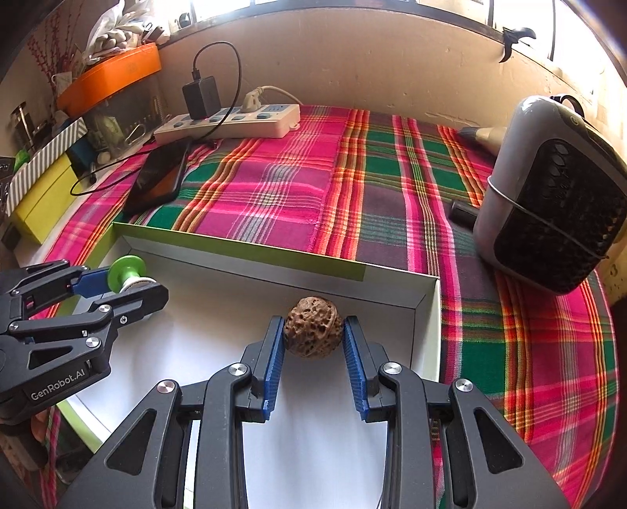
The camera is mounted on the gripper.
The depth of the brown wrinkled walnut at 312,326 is 105 mm.
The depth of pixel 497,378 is 102 mm.
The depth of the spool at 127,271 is 131 mm.
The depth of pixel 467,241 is 164 mm.
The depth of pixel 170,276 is 157 mm.
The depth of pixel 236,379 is 70 mm.
